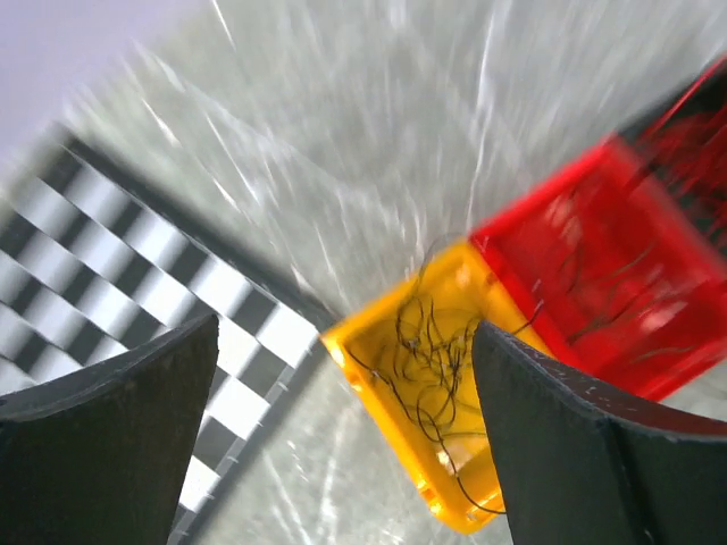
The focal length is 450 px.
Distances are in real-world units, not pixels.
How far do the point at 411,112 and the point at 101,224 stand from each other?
29.2 centimetres

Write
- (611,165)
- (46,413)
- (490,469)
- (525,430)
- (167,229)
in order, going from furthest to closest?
1. (167,229)
2. (490,469)
3. (611,165)
4. (525,430)
5. (46,413)

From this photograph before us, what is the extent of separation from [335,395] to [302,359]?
0.045m

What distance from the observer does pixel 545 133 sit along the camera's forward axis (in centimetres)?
38.3

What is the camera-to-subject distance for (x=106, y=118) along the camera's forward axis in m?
0.424

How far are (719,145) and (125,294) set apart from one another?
1.628ft

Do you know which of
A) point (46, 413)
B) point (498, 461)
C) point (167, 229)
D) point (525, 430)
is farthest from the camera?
point (167, 229)

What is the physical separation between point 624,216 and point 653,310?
89 millimetres

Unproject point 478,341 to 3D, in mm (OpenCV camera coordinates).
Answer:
(37, 21, 140)

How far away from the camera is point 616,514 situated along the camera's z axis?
6.7 centimetres

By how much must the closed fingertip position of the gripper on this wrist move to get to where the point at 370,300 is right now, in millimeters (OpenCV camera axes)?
(13, 4, 232)

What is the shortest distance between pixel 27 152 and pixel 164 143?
0.139m

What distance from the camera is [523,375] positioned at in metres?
0.101

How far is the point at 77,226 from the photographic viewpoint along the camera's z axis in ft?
1.284

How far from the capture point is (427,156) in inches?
15.39

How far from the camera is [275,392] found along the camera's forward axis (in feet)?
1.181

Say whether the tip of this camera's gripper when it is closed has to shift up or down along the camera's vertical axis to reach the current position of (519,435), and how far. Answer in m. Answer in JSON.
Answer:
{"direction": "down", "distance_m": 0.020}

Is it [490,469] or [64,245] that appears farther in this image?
[64,245]

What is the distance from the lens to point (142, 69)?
426mm

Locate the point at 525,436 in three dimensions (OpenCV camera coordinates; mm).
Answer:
(37, 36, 100)

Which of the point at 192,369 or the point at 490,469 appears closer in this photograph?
the point at 192,369

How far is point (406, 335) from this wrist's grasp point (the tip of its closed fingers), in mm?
229

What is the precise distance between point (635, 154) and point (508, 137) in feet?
0.370

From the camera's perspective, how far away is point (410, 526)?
14.11 inches

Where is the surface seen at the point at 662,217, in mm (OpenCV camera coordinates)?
(199, -38, 291)

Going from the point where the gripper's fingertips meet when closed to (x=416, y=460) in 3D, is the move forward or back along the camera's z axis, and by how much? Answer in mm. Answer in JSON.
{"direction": "forward", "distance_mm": 138}

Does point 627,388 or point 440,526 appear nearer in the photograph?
point 627,388
